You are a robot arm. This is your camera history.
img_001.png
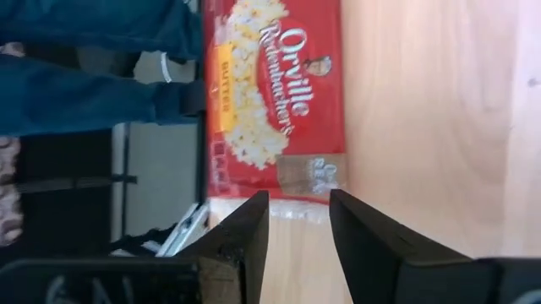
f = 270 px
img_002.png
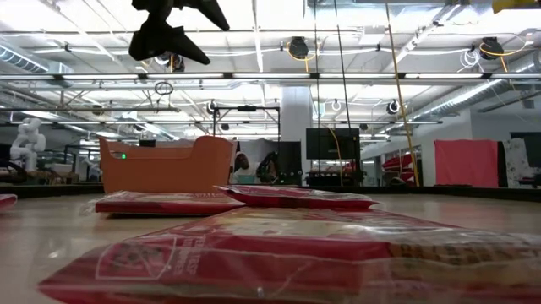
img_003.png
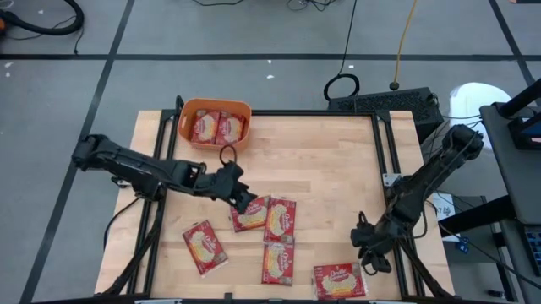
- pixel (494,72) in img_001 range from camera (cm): 12.0
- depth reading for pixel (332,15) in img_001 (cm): 15.5
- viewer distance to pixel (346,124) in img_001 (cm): 15.8
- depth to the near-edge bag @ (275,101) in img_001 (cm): 17.6
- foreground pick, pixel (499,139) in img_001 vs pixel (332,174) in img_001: pixel (499,139) in img_001
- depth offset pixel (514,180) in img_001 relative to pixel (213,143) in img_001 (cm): -9.7
